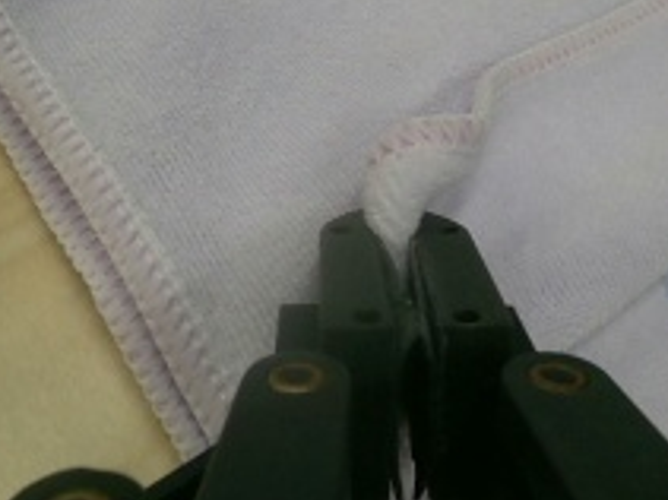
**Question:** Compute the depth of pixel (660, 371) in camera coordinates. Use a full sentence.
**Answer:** Seen from the camera, pixel (660, 371) lies at a depth of 0.130 m.

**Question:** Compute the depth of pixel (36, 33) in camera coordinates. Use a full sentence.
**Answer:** Seen from the camera, pixel (36, 33) lies at a depth of 0.106 m.

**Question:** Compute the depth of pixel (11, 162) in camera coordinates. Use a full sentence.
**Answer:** Seen from the camera, pixel (11, 162) lies at a depth of 0.094 m.

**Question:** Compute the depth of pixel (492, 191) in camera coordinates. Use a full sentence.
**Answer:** Seen from the camera, pixel (492, 191) lies at a depth of 0.135 m.

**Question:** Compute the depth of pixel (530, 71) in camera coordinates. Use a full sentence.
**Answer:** Seen from the camera, pixel (530, 71) lies at a depth of 0.160 m.

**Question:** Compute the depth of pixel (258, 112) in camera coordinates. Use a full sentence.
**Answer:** Seen from the camera, pixel (258, 112) lies at a depth of 0.120 m.

